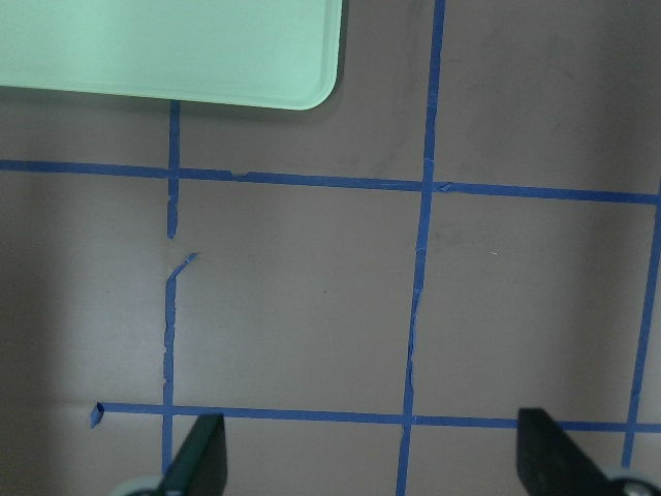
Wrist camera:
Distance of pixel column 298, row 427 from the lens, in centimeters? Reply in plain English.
Pixel column 298, row 427 lies at roughly 50 centimeters from the camera.
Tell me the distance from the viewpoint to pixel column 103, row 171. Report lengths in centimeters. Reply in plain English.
From the lens, pixel column 103, row 171 is about 46 centimeters away.
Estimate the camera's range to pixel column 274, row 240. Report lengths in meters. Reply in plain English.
Pixel column 274, row 240 is at a depth of 0.47 meters.
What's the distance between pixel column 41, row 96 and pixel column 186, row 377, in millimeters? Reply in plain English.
Measured point to point, pixel column 41, row 96 and pixel column 186, row 377 are 301 millimeters apart.
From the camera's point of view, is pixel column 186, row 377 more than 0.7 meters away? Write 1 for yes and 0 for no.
0
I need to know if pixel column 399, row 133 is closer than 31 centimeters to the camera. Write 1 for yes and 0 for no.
0
